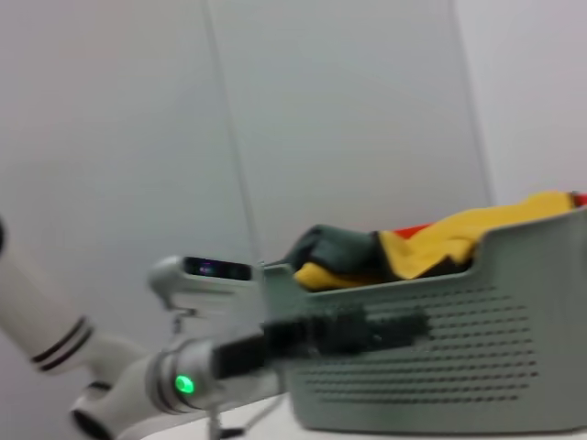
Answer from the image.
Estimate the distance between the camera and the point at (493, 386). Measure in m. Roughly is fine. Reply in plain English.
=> 0.51m, roughly.
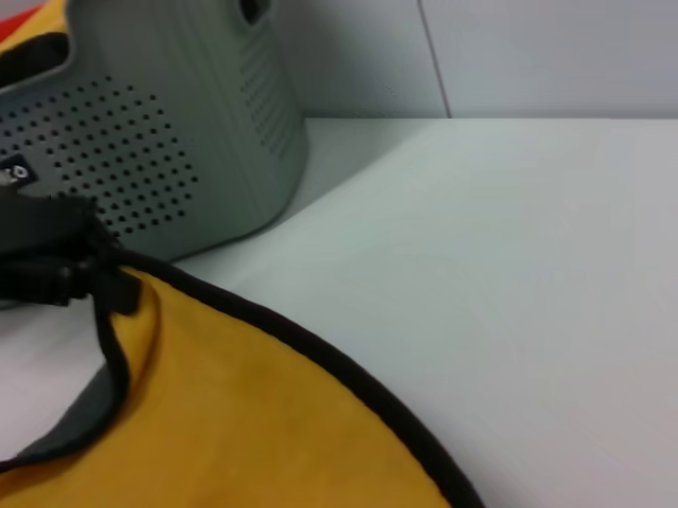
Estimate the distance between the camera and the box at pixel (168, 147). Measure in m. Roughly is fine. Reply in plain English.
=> 0.44m, roughly.
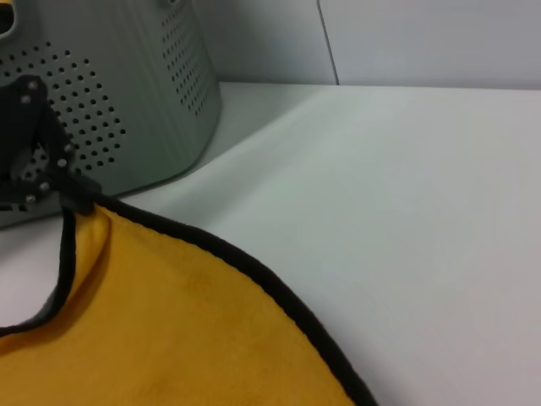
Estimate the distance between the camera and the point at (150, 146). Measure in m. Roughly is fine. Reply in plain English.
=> 0.44m, roughly.
